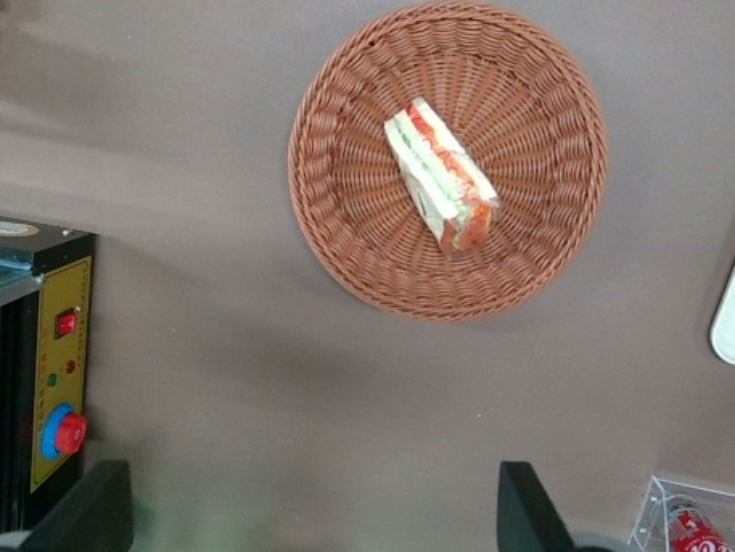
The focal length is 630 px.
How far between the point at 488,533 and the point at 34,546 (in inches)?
26.78

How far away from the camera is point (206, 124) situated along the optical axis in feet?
2.074

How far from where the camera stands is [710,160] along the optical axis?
610 millimetres

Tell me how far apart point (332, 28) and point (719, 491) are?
644 mm

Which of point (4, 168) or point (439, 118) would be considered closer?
point (439, 118)

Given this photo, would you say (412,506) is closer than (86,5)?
No

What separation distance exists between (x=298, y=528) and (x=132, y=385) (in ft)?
0.830

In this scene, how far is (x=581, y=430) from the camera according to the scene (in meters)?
0.680

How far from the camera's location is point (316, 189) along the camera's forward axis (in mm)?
609

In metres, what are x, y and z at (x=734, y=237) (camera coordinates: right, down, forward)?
(0.369, -0.039, 0.624)

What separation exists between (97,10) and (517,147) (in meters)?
0.437

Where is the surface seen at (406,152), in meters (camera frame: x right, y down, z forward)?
(0.035, -0.111, 0.560)

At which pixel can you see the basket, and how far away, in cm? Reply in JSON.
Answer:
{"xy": [346, 222], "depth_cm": 63.2}

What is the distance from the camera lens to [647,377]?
0.662m

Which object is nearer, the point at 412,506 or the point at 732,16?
the point at 732,16

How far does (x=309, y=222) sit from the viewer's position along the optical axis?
0.597 meters

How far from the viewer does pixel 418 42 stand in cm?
57.7

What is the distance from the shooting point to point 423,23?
55.3cm
